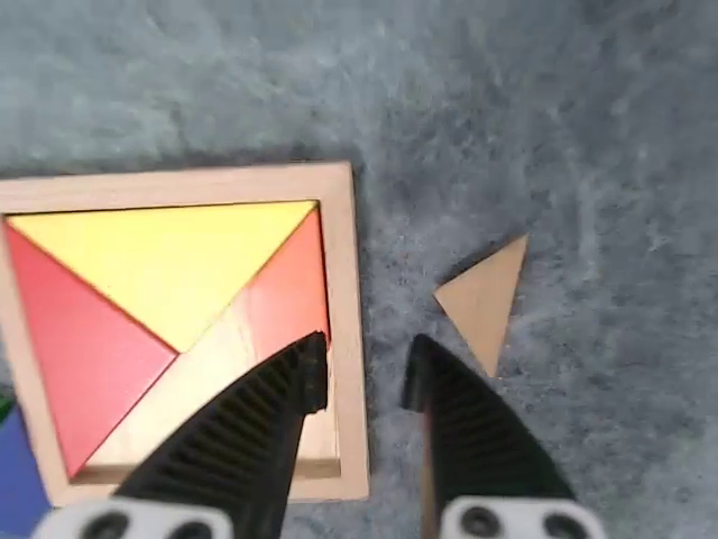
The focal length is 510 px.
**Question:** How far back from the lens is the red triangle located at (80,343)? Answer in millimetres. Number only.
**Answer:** 182

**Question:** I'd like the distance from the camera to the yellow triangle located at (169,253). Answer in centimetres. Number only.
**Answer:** 17.0

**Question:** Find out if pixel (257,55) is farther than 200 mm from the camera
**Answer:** No

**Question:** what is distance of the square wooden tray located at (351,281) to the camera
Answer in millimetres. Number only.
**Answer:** 171

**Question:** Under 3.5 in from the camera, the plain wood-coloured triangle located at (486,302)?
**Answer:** No

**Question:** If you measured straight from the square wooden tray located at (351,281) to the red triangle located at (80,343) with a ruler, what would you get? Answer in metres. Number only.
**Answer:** 0.100

